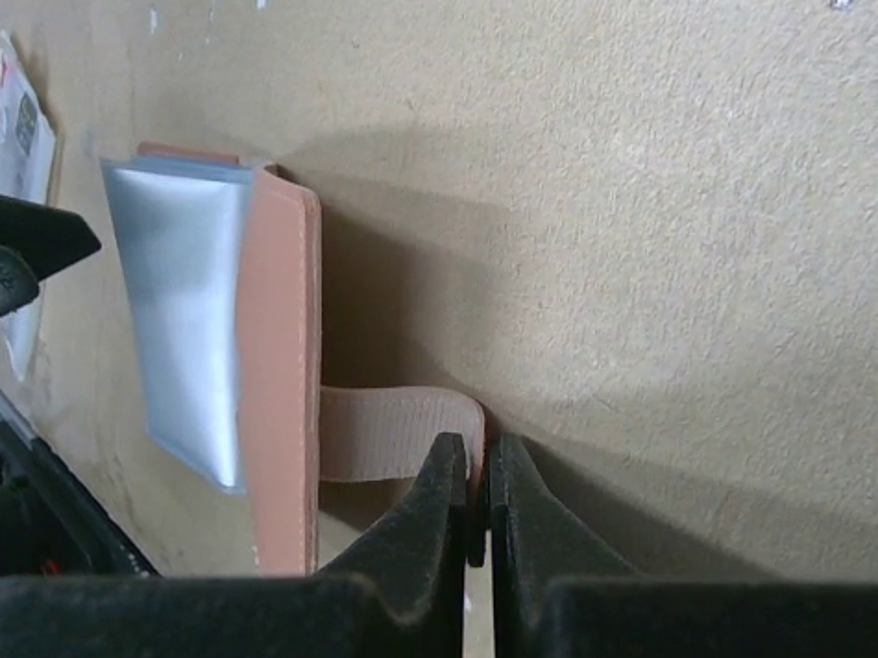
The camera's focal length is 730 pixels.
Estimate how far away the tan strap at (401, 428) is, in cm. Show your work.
Real span ≈ 2.2 cm
Edge pixels: (398, 479), (405, 387)
Span in pixels = √((405 - 398)² + (479 - 387)²) = 92 px
Depth = focal length · real span / span in pixels = 730 · 2.2 / 92 = 17.5 cm
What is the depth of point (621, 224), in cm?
12.5
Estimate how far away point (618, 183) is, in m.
0.124
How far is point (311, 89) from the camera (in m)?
0.182
